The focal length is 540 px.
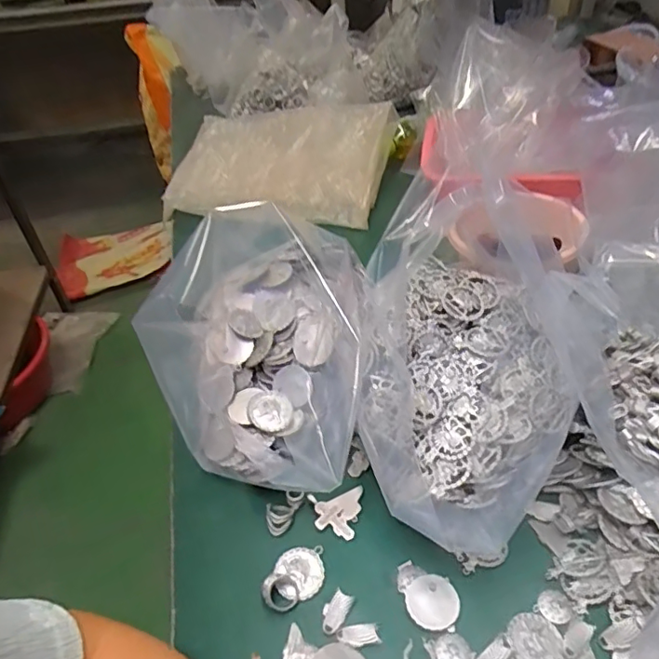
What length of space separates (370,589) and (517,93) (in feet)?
2.071

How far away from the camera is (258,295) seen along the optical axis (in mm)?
532

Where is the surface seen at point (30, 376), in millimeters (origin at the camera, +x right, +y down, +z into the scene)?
(-761, 120, 1369)

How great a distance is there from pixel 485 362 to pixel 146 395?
1088 mm

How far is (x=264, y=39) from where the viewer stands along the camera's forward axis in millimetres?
1177

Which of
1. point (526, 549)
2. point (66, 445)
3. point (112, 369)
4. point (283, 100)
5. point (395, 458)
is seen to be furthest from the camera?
point (112, 369)

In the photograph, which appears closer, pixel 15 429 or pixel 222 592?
pixel 222 592

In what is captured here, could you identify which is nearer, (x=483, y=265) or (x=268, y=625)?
(x=268, y=625)

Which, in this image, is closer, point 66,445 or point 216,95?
point 216,95

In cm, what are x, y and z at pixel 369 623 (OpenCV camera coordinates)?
(2.8, 20.5, 37.5)

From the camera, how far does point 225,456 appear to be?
468 mm

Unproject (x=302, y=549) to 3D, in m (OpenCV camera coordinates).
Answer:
(-0.021, 0.169, 0.412)

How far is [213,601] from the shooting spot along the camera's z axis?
1.313 ft

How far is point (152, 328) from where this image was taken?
1.367 feet

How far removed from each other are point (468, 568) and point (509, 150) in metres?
0.534

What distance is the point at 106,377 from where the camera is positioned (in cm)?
148.9

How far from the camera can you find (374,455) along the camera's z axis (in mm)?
378

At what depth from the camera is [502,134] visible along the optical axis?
0.710m

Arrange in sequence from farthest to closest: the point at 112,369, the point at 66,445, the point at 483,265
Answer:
the point at 112,369, the point at 66,445, the point at 483,265

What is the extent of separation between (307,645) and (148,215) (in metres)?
2.306

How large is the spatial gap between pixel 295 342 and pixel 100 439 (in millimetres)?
1004

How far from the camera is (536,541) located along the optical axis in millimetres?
420

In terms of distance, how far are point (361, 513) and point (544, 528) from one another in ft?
0.475
